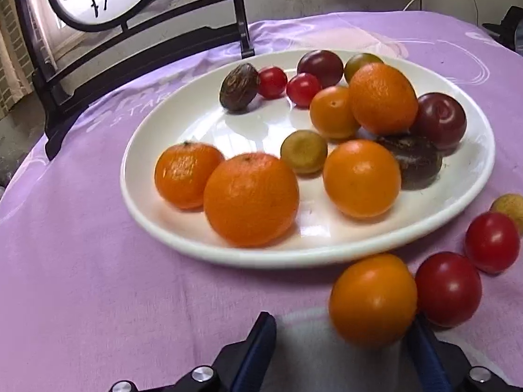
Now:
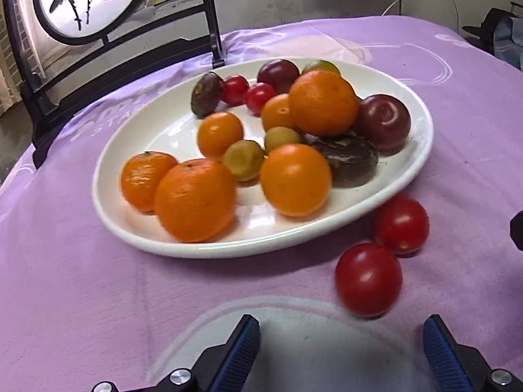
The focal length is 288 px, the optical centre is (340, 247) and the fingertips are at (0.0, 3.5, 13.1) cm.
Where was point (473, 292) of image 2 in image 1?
out of view
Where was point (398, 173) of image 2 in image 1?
[467, 178]
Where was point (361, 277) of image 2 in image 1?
[449, 287]
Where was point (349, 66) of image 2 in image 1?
[392, 60]
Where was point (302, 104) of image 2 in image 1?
[366, 98]
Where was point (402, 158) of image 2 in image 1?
[464, 161]
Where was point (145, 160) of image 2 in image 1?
[185, 151]
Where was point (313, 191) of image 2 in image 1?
[385, 192]
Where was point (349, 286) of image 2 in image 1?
[436, 295]
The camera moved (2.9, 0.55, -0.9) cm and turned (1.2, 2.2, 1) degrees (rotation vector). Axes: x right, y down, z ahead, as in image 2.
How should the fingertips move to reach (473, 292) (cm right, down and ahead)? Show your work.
Same point in image 1: out of view, so can't triangulate
Estimated depth: about 13.7 cm
Right of the camera: about 6.9 cm
Down from the camera: about 2.3 cm
Offset = (right, down, depth) - fingertips = (6.9, 2.3, 13.7) - (0.0, 3.5, 13.1) = (6.9, -1.2, 0.6) cm
If I closed now, would that point be between the fingertips? no
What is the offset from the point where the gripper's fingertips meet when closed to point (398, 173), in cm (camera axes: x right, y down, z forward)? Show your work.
Same point in image 1: (467, 178)
Lens distortion: too large to triangulate
Estimated depth: about 16.0 cm
Right of the camera: about 3.4 cm
Down from the camera: about -4.3 cm
Offset = (right, down, depth) - fingertips = (3.4, -4.3, 16.0) - (0.0, 3.5, 13.1) = (3.4, -7.8, 2.9) cm
If I closed now, would that point be between the fingertips? no
